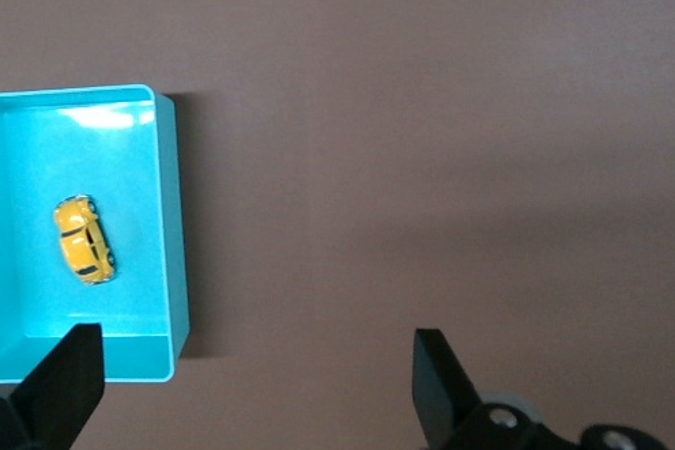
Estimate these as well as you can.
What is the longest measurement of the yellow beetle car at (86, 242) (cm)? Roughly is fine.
Approx. 11 cm.
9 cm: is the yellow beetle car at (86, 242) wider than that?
No.
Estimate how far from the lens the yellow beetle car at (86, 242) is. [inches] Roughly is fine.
Approx. 25 in.
